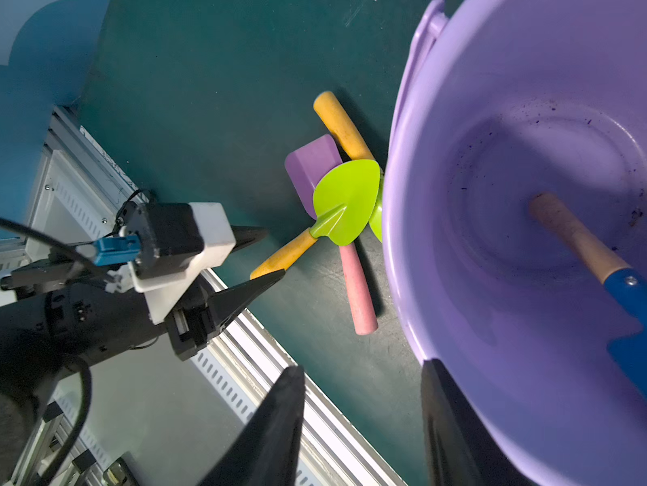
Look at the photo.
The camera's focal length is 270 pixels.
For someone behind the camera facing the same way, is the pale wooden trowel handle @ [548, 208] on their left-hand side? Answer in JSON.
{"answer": "no"}

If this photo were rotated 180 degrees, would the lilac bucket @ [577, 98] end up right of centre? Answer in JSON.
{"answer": "no"}

